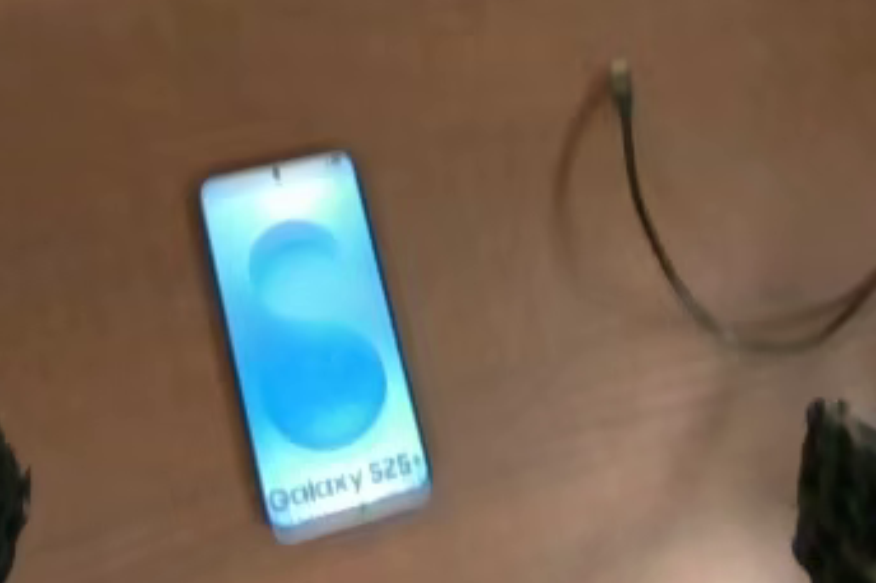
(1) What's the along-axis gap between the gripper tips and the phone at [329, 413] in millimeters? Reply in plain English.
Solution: 210 mm along the approach axis.
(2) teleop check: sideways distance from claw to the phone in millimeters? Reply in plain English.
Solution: I'd say 37 mm left.
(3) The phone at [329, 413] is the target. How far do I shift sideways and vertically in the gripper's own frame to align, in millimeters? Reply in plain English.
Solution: It's 37 mm left and 186 mm down.
